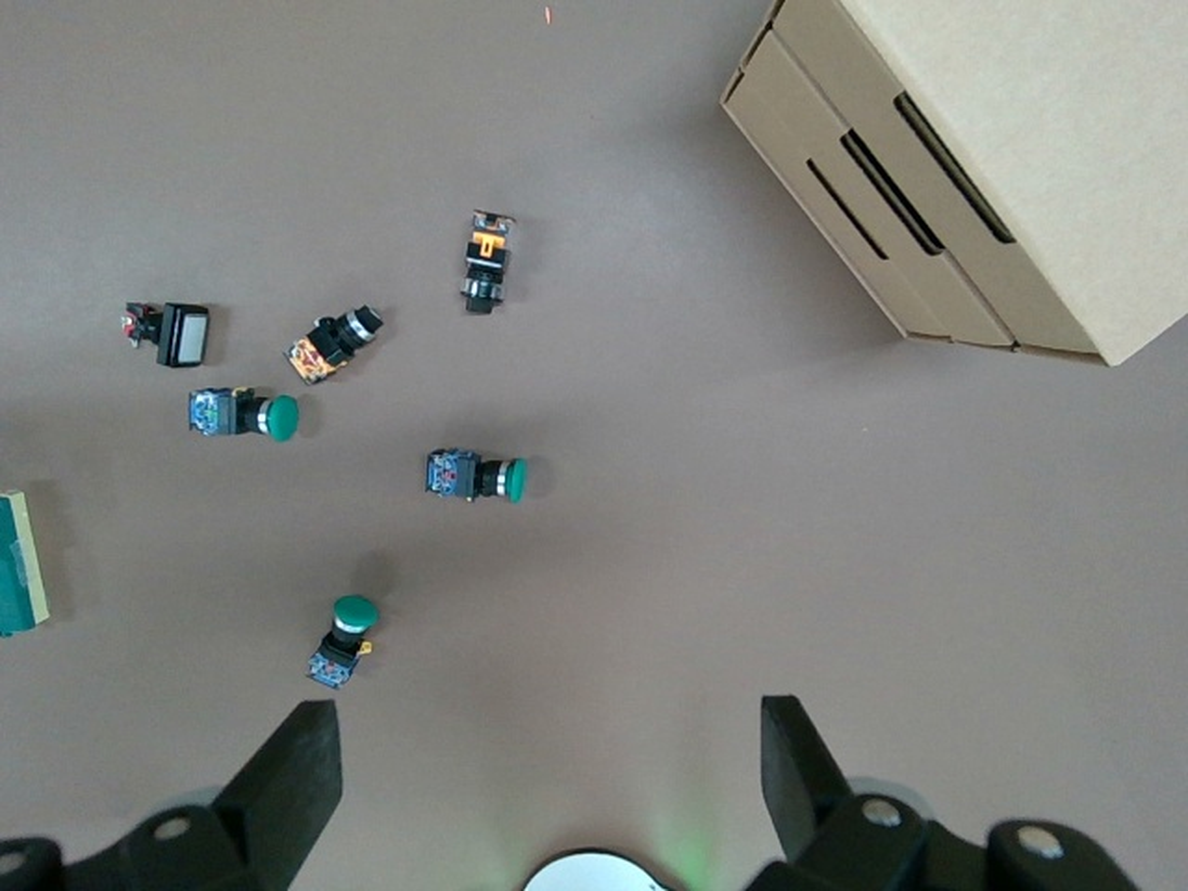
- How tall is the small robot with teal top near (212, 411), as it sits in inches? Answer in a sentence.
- Its top is 1.3 inches up.
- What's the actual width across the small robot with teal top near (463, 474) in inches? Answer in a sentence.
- I'd say 1.5 inches.
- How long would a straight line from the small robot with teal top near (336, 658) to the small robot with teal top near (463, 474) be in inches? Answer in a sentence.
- It comes to 8.0 inches.
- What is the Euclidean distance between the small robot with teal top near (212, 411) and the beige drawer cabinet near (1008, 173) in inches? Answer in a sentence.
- It's about 22.4 inches.
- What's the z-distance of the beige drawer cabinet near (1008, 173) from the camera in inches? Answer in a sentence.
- It's 12.7 inches away.
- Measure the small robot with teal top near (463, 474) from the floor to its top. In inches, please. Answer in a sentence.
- It stands 1.1 inches high.
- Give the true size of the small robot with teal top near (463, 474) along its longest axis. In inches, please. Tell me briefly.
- Maybe 3.2 inches.
